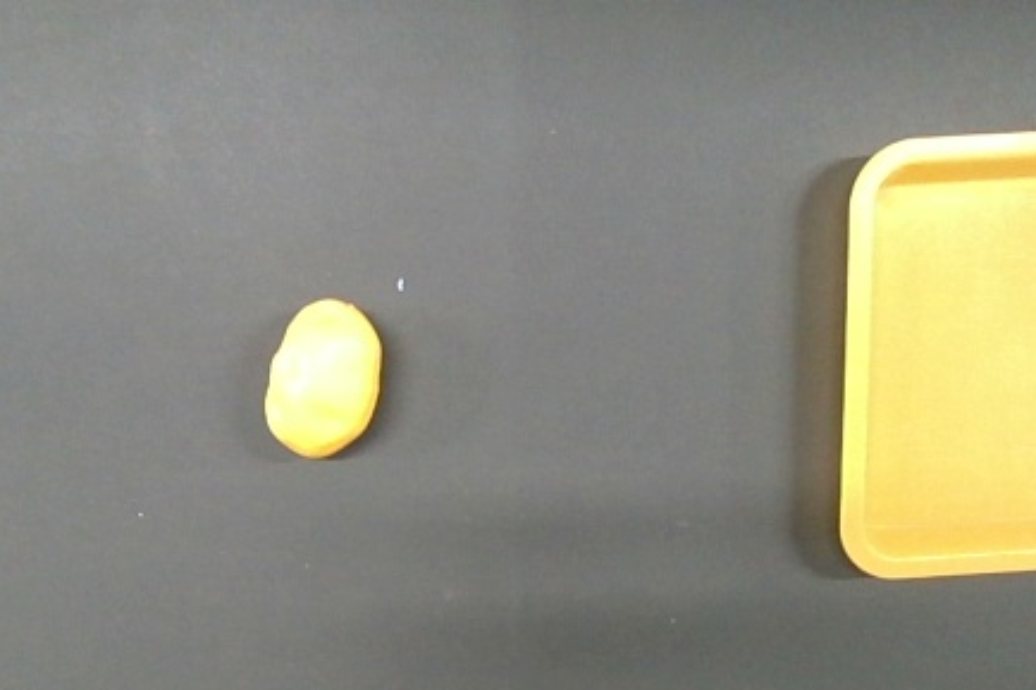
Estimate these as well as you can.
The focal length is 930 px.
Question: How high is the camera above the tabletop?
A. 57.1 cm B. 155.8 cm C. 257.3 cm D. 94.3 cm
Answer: A. 57.1 cm

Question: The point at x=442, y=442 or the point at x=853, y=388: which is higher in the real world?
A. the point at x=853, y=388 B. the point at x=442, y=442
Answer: A. the point at x=853, y=388

